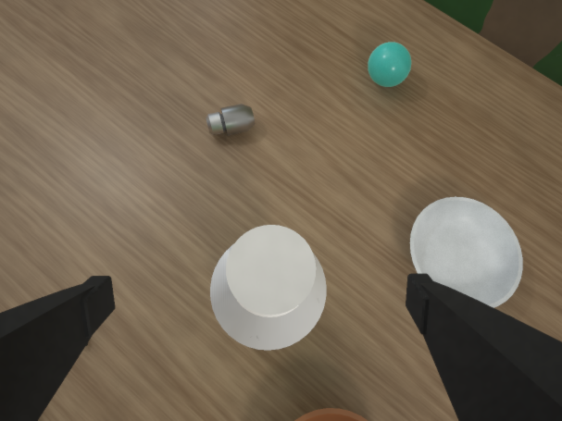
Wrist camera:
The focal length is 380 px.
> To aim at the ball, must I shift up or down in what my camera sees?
Up.
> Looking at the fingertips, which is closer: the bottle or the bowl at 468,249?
The bottle.
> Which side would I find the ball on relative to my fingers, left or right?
Right.
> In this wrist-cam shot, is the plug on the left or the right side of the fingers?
Left.
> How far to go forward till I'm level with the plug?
0.21 m.
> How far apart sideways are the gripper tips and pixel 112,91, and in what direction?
Left: 0.15 m.
